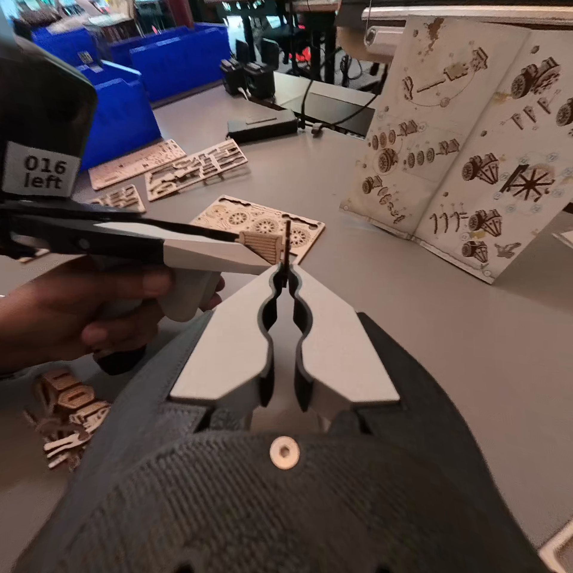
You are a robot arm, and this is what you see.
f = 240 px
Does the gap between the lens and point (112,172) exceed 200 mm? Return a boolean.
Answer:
True
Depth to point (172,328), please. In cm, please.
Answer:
Approx. 23 cm
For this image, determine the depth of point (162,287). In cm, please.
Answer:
Approx. 14 cm
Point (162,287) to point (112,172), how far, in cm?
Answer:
Approx. 43 cm
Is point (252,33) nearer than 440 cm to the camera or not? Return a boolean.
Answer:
True
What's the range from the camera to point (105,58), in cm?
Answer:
Approx. 82 cm
